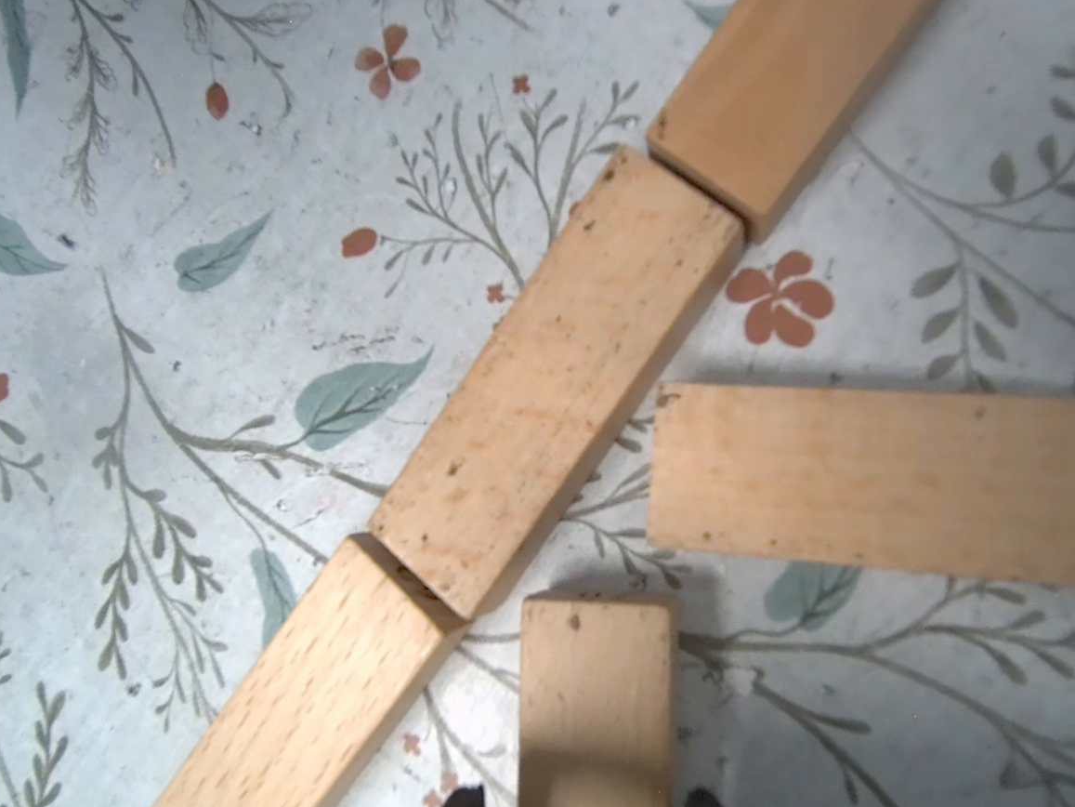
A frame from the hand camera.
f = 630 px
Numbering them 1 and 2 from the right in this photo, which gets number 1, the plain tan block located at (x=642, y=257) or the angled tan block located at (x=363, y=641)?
The plain tan block.
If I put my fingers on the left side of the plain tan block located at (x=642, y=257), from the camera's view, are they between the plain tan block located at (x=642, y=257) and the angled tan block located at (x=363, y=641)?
Yes.
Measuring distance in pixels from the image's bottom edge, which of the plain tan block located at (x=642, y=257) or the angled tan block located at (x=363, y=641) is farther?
The plain tan block.
